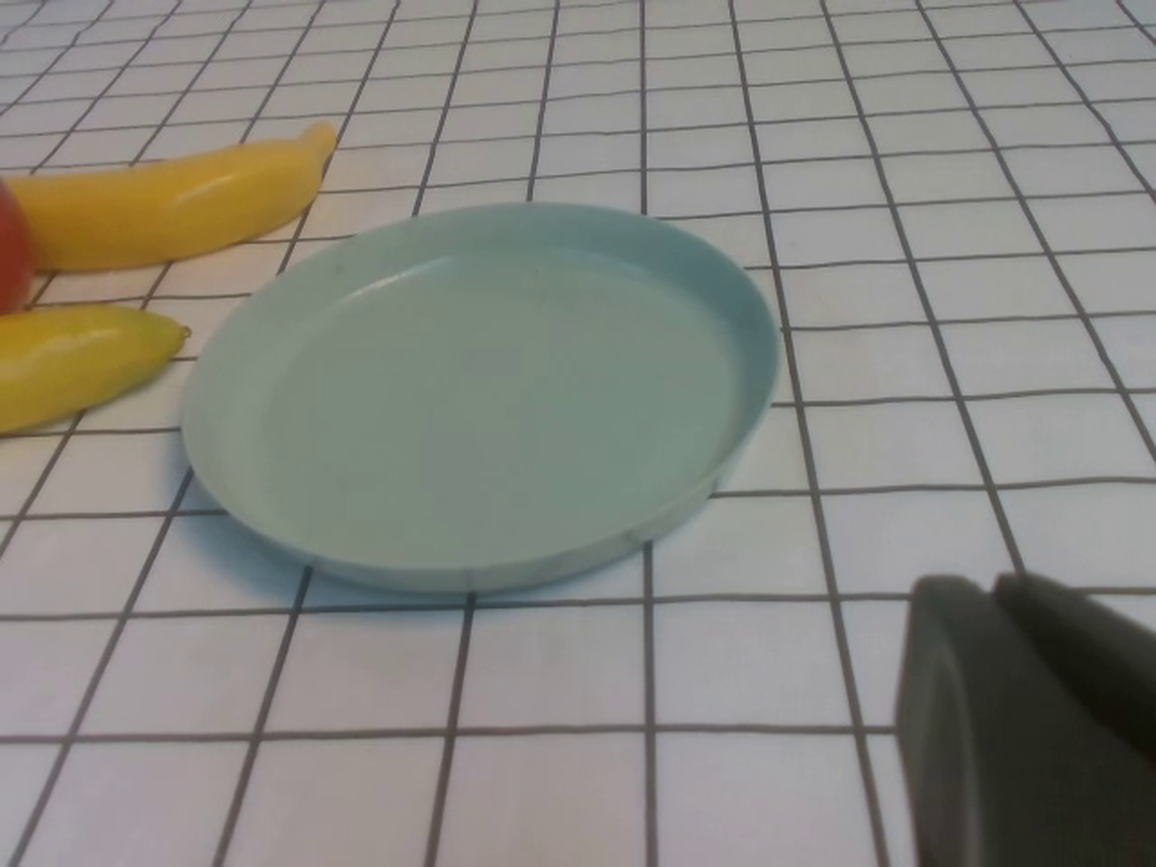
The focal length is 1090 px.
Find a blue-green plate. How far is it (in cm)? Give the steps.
Pixel: (479, 387)
Opposite edges: (184, 445), (778, 353)
Size in the image = √((778 - 184)² + (445 - 353)²) = 601 px
Real size ≈ 18.8 cm
Depth = focal length · real size / size in the image = 1090 · 18.8 / 601 = 34.1 cm
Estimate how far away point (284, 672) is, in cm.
29.2
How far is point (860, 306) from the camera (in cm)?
39.5
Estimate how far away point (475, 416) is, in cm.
36.2
